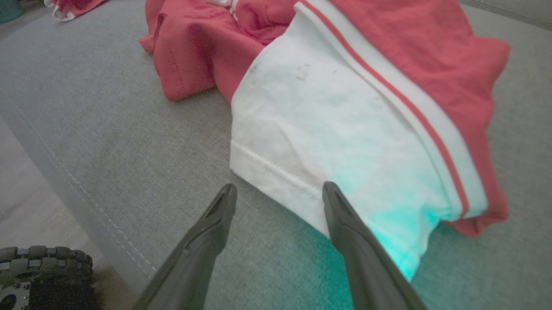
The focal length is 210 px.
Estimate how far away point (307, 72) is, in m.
0.125
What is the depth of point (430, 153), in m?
0.096
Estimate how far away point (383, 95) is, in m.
0.112
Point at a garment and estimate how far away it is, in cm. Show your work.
Location: (340, 122)
Endpoints: (231, 138), (467, 139)
Size in pixels = √((467 − 231)² + (139 − 138)²) = 236 px
True size ≈ 12.2 cm
Distance from the camera = focal length × true size / size in pixels = 210 × 12.2 / 236 = 10.9 cm
